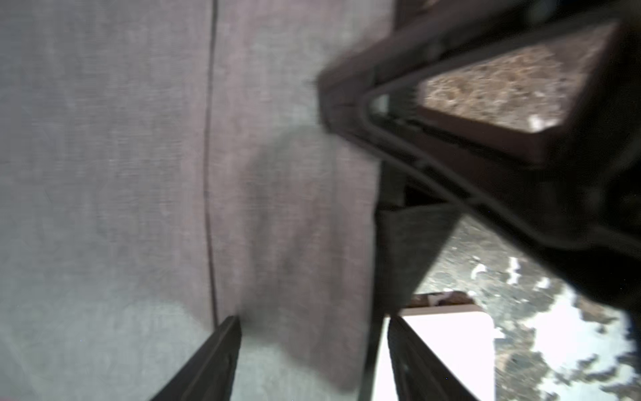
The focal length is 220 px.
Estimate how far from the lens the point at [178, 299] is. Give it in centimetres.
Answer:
approximately 10.6 cm
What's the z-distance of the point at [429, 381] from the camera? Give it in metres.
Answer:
approximately 0.062 m
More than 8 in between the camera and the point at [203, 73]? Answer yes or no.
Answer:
no
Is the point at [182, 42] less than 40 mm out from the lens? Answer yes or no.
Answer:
no
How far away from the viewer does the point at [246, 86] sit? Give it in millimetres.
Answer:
approximately 78 mm
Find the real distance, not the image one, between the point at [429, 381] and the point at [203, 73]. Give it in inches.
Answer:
approximately 4.7 in
